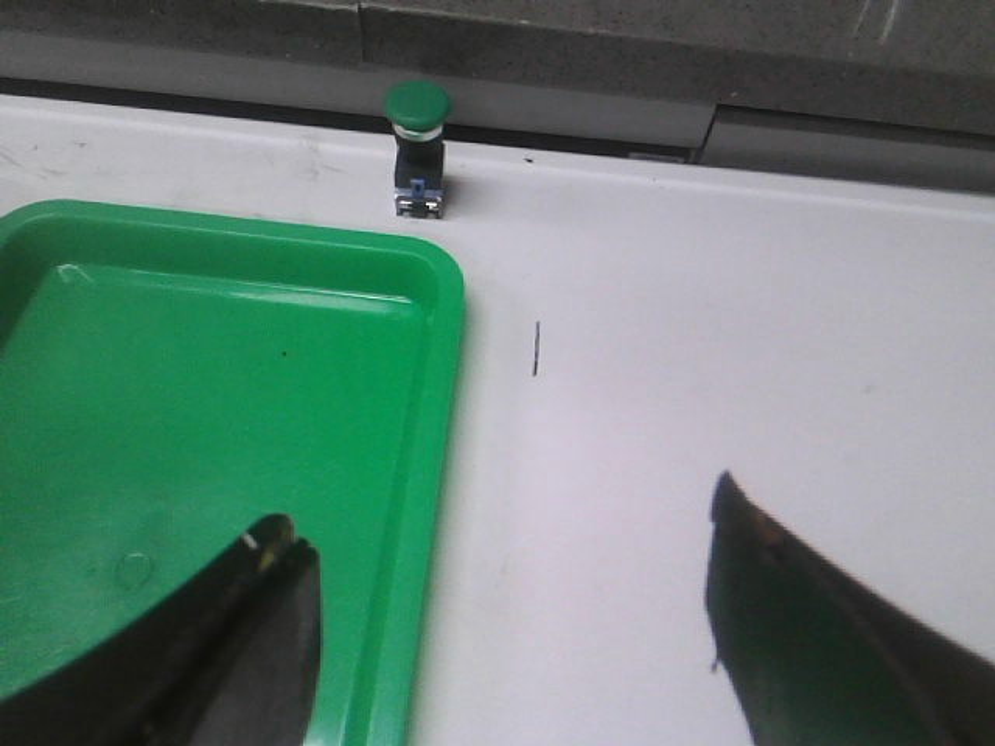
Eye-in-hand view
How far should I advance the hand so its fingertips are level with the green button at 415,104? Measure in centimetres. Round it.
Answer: 36 centimetres.
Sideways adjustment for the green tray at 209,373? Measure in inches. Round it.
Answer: Left: 6 inches.
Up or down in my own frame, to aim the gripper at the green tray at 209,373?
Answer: Down.
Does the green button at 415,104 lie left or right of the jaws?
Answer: Left.
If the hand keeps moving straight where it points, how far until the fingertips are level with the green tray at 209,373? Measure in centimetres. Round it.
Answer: 28 centimetres.
